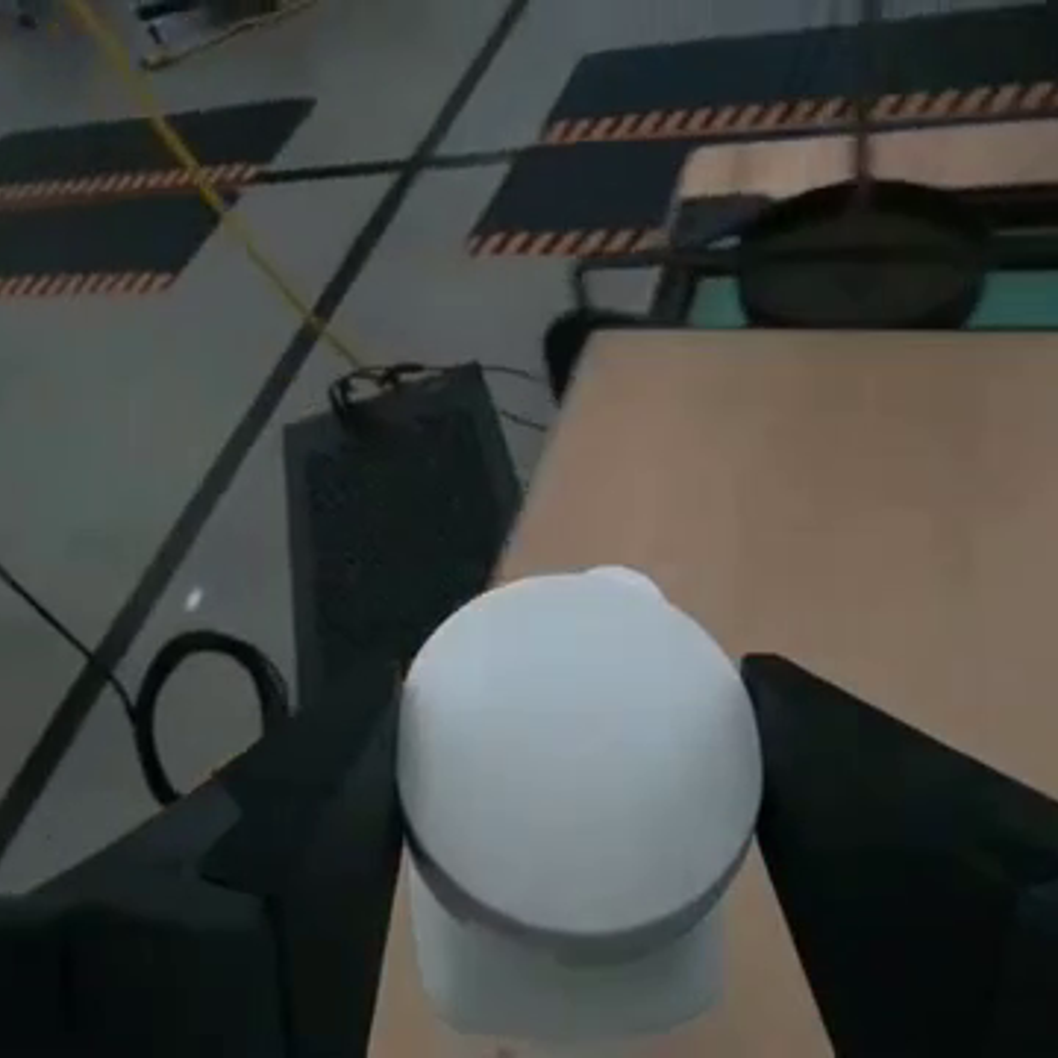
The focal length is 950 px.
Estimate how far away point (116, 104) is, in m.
3.651
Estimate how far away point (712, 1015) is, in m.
0.215
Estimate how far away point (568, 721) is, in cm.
9.5
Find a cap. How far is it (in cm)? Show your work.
Position in the image: (577, 771)
Opposite edges: (407, 825), (761, 790)
Apparent size = √((761 - 407)² + (825 - 790)²) = 356 px
Real size ≈ 3.5 cm
Distance from the camera = focal length × real size / apparent size = 950 × 3.5 / 356 = 9.3 cm
